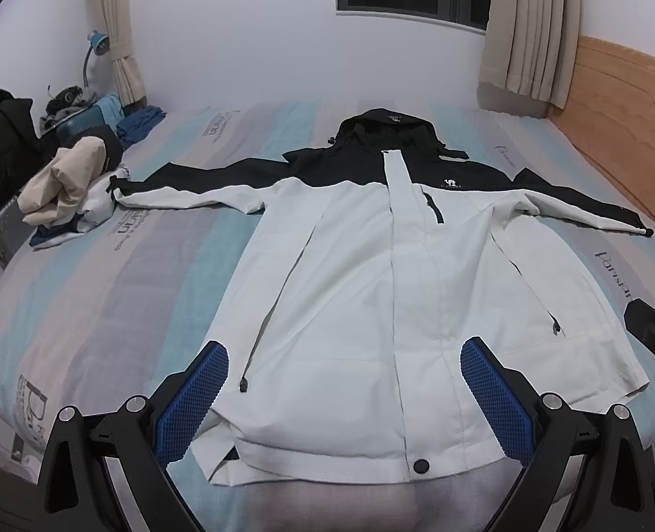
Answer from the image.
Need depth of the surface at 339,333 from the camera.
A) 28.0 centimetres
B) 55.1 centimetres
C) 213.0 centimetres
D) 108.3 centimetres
A
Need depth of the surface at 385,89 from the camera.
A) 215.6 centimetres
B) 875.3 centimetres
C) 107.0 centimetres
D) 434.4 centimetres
C
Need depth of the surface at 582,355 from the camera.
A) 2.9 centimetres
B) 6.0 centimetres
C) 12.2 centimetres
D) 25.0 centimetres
D
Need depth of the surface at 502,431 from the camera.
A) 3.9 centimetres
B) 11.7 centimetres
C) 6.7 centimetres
C
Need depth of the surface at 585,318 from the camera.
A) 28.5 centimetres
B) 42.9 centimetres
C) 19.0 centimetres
A
